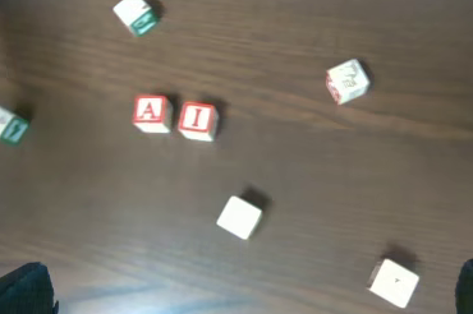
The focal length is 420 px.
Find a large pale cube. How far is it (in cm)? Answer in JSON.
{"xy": [395, 280], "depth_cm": 35.3}
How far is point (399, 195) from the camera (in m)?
0.40
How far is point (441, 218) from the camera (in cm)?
39.1
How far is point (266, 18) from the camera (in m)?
0.47
